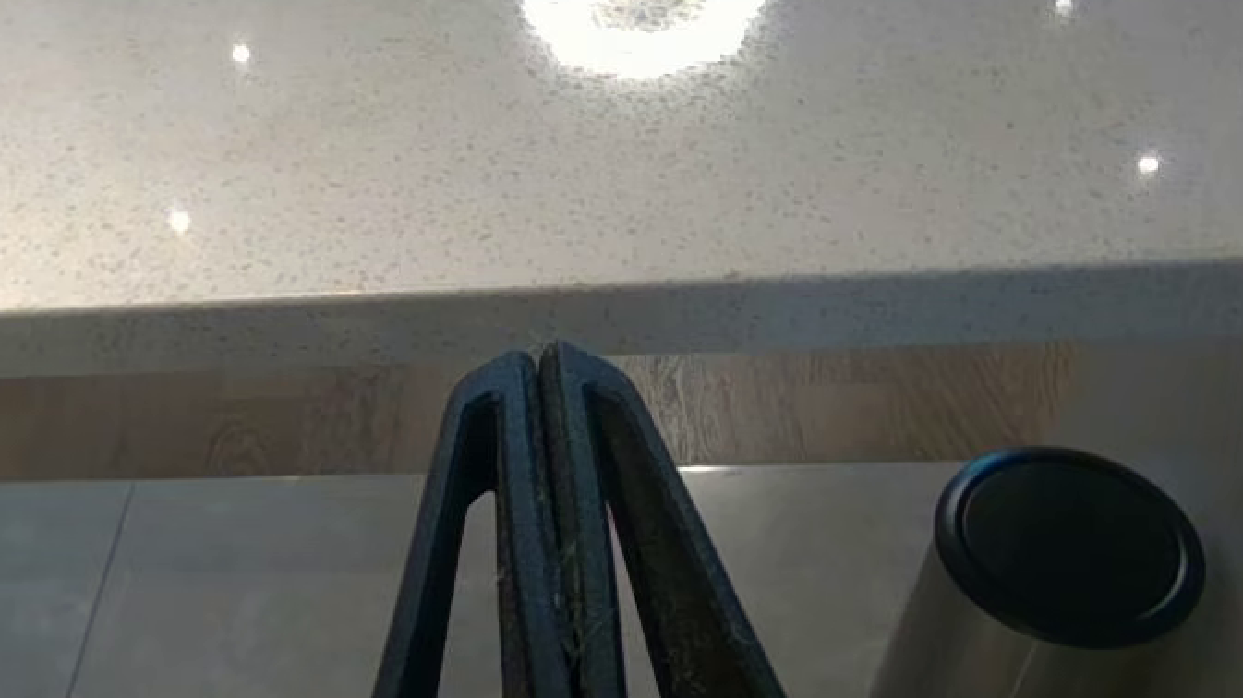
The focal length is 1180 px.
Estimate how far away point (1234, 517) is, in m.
0.943
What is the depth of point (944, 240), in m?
0.438
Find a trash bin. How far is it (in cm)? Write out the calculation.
Position in the image: (1059, 584)
Opposite edges: (919, 575), (1141, 696)
Size in the image = sqrt((1141 - 919)^2 + (696 - 575)^2) = 253 px
Actual size: about 19.5 cm
Distance from the camera = focal length * actual size / size in the image = 1180 * 19.5 / 253 = 90.9 cm
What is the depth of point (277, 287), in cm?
45.9
